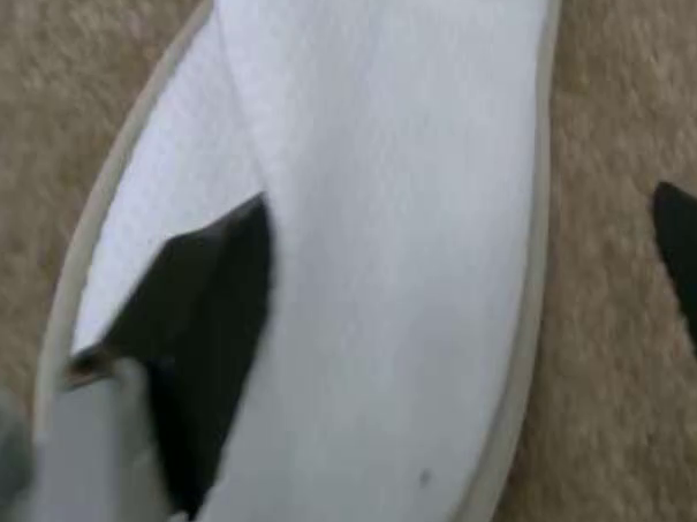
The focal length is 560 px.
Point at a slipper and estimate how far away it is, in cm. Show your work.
Pixel: (361, 76)
Edge pixels: (103, 167), (545, 226)
Apparent size = √((545 - 103)² + (226 - 167)²) = 446 px
Real size ≈ 11.6 cm
Distance = focal length · real size / apparent size = 560 · 11.6 / 446 = 14.6 cm
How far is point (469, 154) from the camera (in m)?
0.16
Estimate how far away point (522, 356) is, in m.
0.14
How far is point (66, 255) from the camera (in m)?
0.13
